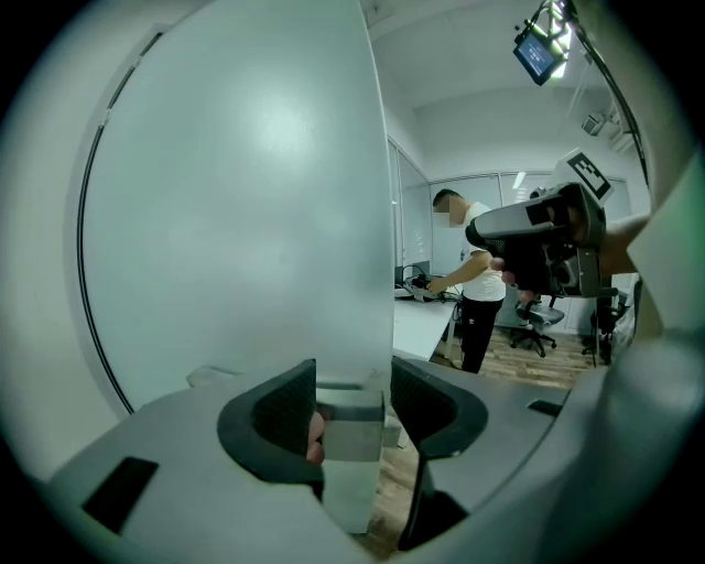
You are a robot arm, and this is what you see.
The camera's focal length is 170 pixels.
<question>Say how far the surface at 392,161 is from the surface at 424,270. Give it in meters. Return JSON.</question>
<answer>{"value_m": 1.45}</answer>
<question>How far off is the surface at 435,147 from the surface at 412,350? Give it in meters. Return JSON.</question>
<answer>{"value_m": 3.11}</answer>
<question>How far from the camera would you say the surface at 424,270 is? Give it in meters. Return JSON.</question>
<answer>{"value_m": 2.23}</answer>
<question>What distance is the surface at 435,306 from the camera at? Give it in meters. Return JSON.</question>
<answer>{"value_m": 1.08}</answer>
